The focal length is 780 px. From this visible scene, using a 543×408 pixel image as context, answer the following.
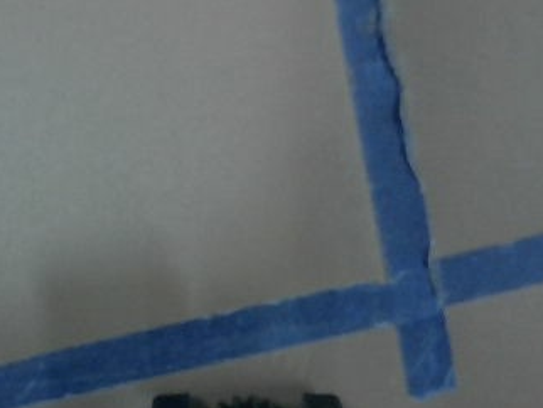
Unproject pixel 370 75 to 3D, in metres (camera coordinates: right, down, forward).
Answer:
(0.018, -0.024, 0.148)

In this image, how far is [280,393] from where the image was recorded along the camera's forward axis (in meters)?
0.16

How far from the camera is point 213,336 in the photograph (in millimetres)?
154

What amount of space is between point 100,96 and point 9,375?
0.06 metres

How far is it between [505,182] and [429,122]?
1.9 centimetres

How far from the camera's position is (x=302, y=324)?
0.16 m

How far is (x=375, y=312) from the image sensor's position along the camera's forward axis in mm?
158

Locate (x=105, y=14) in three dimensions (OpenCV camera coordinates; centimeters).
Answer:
(-3.0, -3.4, 13.8)

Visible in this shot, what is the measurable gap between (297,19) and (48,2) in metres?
0.05

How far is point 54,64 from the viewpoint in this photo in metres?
0.14

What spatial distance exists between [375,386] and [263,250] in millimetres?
36

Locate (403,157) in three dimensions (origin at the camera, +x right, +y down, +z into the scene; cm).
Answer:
(2.5, -0.9, 15.2)

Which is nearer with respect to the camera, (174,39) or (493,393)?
(174,39)

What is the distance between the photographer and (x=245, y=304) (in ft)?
0.51

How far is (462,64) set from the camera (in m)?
0.15

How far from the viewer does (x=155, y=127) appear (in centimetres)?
14.4

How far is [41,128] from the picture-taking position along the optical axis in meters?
0.14

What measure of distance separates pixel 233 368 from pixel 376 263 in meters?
0.04

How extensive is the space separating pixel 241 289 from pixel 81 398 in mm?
39
